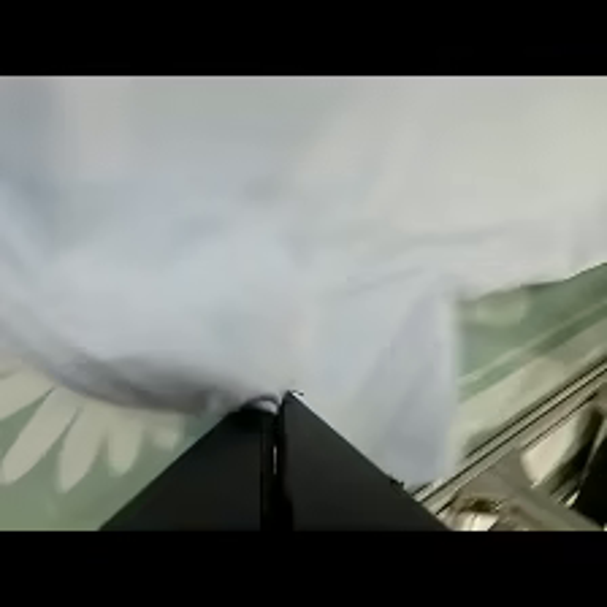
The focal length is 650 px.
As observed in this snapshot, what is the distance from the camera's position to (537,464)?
563 mm

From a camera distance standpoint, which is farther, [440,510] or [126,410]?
[440,510]

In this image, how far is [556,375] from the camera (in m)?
0.501

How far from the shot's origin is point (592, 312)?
1.623 feet

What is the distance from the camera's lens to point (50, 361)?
19.4 cm

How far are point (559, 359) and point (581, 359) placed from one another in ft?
0.155

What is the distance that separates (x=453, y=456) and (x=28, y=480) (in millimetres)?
294

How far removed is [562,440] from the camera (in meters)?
0.581

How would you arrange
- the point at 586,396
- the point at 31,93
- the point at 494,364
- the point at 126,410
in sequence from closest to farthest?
the point at 31,93, the point at 126,410, the point at 494,364, the point at 586,396

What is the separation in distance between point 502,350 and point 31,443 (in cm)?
30.3

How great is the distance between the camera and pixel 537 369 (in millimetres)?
470

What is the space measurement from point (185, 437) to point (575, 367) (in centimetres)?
38.7

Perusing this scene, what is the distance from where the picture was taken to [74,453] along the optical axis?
219 millimetres

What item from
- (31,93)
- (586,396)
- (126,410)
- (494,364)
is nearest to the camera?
(31,93)

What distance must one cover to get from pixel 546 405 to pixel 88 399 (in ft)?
1.316

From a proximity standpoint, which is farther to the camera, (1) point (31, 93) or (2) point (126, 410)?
(2) point (126, 410)

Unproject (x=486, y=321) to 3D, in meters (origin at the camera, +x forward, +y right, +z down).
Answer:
(0.380, 0.119, 0.004)

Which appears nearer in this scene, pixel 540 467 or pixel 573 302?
pixel 573 302

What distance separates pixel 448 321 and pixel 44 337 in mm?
223

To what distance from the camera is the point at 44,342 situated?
189 millimetres

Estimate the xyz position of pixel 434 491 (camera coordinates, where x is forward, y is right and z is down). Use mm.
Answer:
(414, 97, 113)

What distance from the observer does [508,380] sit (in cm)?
44.1

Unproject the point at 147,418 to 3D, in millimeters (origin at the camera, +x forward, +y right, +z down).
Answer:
(234, -48, 38)
